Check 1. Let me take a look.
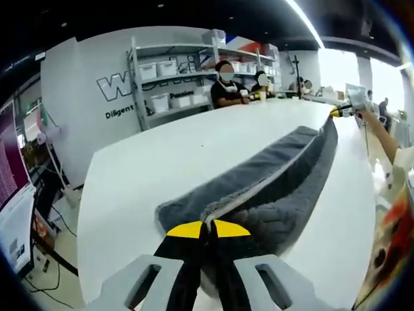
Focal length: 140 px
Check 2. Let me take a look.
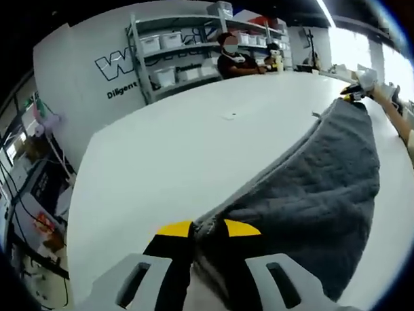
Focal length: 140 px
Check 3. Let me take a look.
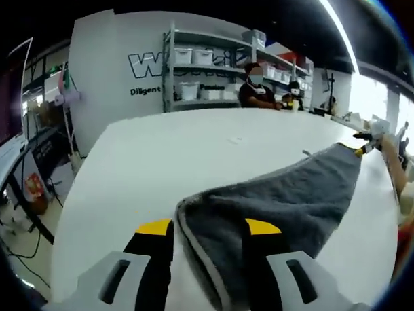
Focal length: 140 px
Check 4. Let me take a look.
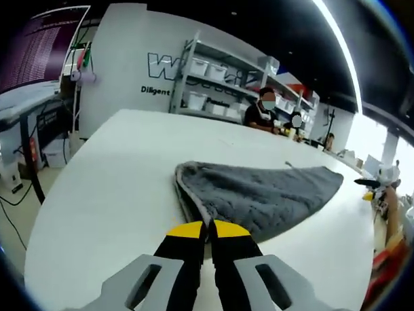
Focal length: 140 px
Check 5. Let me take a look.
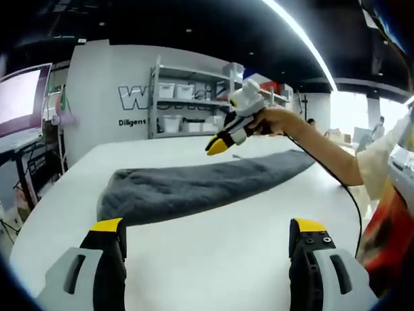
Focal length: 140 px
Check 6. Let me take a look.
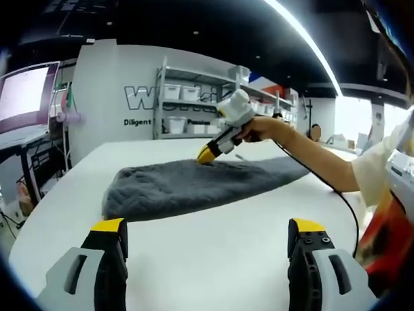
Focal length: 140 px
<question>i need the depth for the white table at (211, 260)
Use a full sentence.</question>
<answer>Seen from the camera, the white table at (211, 260) lies at a depth of 11.5 cm.</answer>
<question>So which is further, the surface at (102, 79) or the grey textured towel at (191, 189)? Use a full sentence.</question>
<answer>For the surface at (102, 79) versus the grey textured towel at (191, 189), the deeper object is the surface at (102, 79).</answer>
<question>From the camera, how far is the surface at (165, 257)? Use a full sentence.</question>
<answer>Along the camera's viewing axis, the surface at (165, 257) is 11.4 cm out.</answer>
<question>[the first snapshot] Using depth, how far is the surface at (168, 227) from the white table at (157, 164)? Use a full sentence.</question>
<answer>A straight line from the surface at (168, 227) to the white table at (157, 164) would be 28.1 cm long.</answer>
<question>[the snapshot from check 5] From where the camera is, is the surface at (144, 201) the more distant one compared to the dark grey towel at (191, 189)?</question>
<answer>no</answer>
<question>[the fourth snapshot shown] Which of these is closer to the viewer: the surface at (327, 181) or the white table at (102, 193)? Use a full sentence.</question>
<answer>The nearer to the camera, of the surface at (327, 181) and the white table at (102, 193), is the white table at (102, 193).</answer>
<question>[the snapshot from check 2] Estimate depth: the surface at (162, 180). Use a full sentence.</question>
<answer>Measured from the camera, the surface at (162, 180) is 22.0 cm away.</answer>
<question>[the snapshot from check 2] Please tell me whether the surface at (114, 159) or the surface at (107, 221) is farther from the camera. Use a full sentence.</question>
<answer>Of the two, the surface at (114, 159) and the surface at (107, 221), the farther is the surface at (114, 159).</answer>
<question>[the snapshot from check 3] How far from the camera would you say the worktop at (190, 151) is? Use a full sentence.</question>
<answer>In camera coordinates, the worktop at (190, 151) has a depth of 36.8 cm.</answer>
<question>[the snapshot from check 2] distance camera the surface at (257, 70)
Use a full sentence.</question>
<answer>The surface at (257, 70) lies at roughly 112.3 cm from the camera.</answer>
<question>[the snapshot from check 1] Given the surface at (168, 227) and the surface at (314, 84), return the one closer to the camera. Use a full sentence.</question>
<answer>Looking at the surface at (168, 227) and the surface at (314, 84), what sits nearer the lens is the surface at (168, 227).</answer>
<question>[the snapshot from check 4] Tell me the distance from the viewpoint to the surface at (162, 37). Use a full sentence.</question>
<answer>The camera's distance to the surface at (162, 37) comes out to 183.9 cm.</answer>
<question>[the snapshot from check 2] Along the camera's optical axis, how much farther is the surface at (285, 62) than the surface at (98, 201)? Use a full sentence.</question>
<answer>Relative to the surface at (98, 201), the surface at (285, 62) is further back by 328.7 cm.</answer>
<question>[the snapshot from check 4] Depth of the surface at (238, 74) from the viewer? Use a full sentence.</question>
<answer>Seen from the camera, the surface at (238, 74) lies at a depth of 279.2 cm.</answer>
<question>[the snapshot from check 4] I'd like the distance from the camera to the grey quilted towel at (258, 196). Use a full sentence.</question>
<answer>The distance from the camera to the grey quilted towel at (258, 196) is 20.8 cm.</answer>
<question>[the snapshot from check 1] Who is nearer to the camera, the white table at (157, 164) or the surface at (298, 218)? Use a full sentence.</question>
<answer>Of the two, the white table at (157, 164) and the surface at (298, 218), the one nearest the camera is the surface at (298, 218).</answer>
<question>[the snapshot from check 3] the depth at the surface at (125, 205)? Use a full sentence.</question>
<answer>The estimated depth of the surface at (125, 205) from the camera is 19.3 cm.</answer>
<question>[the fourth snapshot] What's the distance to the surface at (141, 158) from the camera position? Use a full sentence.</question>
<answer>The surface at (141, 158) is at a depth of 27.0 cm.</answer>
